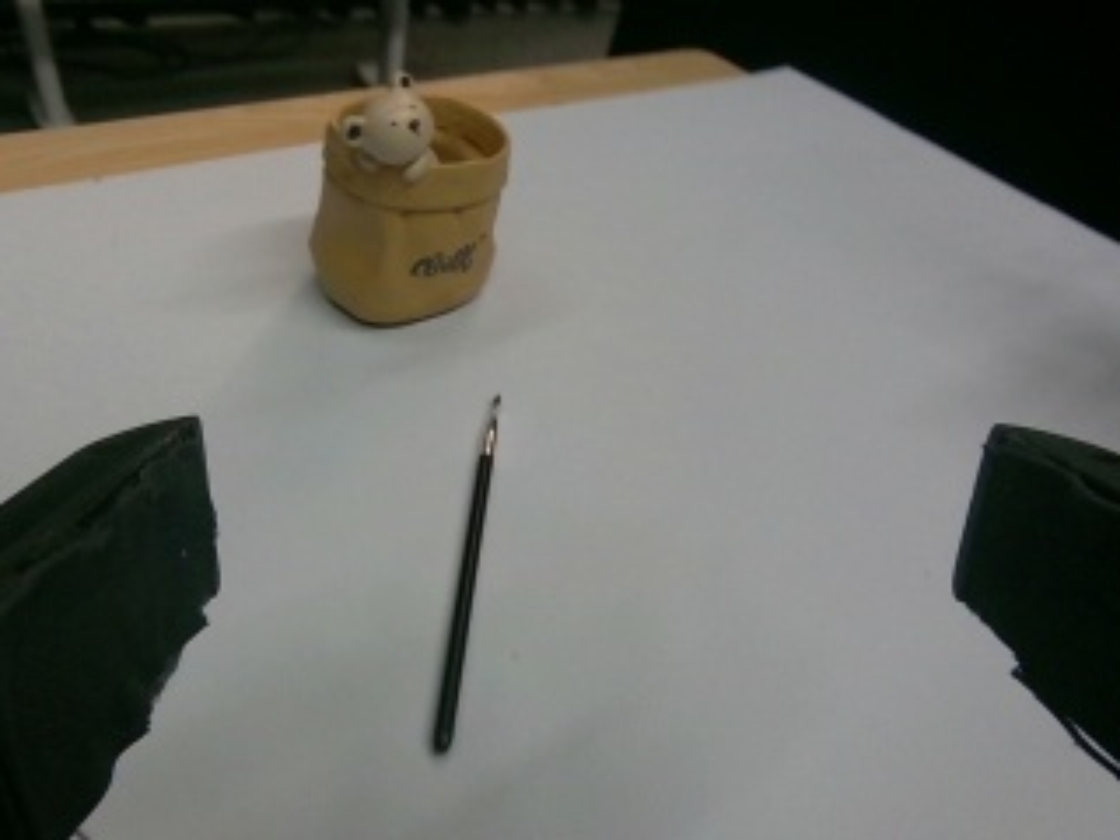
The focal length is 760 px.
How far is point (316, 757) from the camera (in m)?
0.209
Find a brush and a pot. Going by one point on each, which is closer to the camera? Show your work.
Brush: at (467, 572), depth: about 25.8 cm
Pot: at (411, 211), depth: about 30.8 cm
Comparison: 25.8 < 30.8
Closer to the camera: brush
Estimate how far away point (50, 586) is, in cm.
6.0
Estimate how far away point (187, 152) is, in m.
0.454
